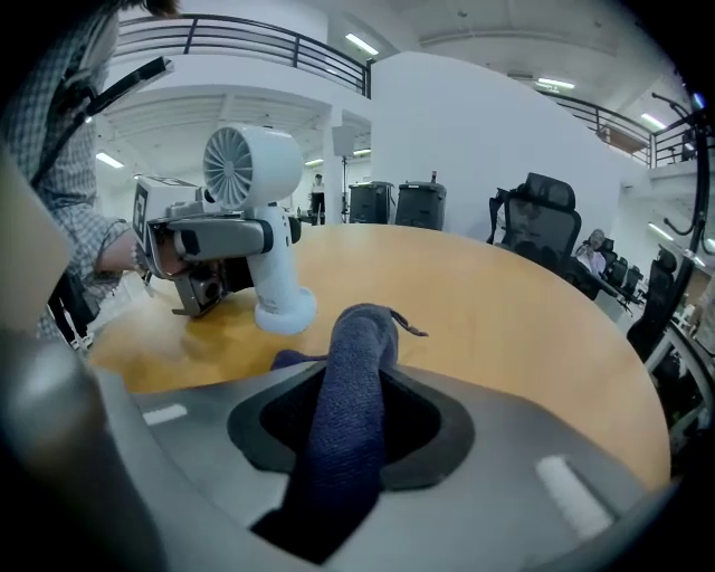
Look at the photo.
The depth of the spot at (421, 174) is 2.06 m.
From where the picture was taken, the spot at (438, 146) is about 1.76 m away.
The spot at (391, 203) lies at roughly 2.23 m from the camera.
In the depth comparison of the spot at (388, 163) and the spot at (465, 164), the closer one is the spot at (465, 164).
